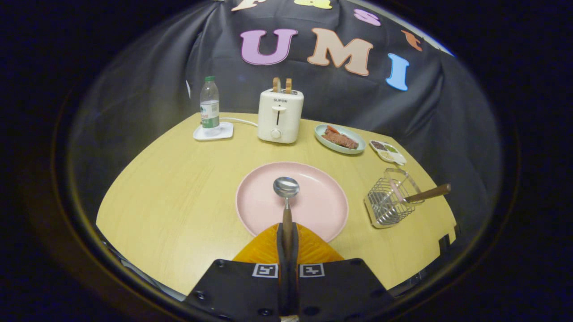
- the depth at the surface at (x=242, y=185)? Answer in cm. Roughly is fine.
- 26 centimetres
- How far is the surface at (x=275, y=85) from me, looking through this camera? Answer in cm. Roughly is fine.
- 39 centimetres
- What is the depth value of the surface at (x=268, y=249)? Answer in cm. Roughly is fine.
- 9 centimetres
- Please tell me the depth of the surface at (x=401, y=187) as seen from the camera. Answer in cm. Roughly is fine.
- 25 centimetres
